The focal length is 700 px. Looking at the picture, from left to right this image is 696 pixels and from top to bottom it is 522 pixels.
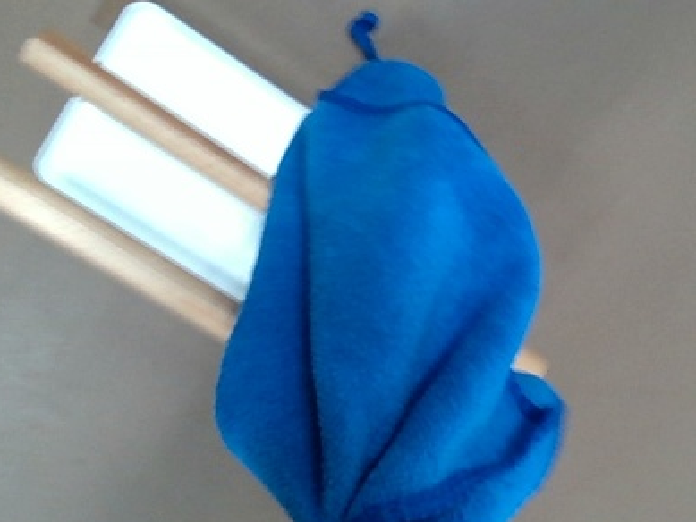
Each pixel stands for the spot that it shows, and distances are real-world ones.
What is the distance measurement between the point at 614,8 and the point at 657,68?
4.1 centimetres

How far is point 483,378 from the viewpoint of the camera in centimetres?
14.3

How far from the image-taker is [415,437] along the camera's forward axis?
131 millimetres

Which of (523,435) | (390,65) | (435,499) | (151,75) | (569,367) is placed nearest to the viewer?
(435,499)

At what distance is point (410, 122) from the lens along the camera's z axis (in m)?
0.18

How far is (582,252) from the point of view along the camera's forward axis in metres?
0.39

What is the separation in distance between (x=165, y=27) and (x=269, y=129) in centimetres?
6.9

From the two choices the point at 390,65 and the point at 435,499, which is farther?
the point at 390,65

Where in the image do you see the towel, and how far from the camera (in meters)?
(389, 301), 0.142 meters

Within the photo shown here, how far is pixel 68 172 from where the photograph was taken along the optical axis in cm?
36.5

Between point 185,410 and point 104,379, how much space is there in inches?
1.90

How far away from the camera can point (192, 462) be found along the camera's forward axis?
41.9cm

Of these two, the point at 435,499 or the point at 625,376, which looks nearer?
the point at 435,499

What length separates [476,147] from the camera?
17.5 cm

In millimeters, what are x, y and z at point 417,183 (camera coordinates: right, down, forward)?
(16, -17, 155)

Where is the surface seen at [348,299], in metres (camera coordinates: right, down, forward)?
(0.000, 0.008, 0.143)

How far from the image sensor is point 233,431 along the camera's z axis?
5.63 inches

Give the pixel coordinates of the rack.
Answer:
(76, 211)

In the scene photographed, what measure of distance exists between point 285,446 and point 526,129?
0.28 m
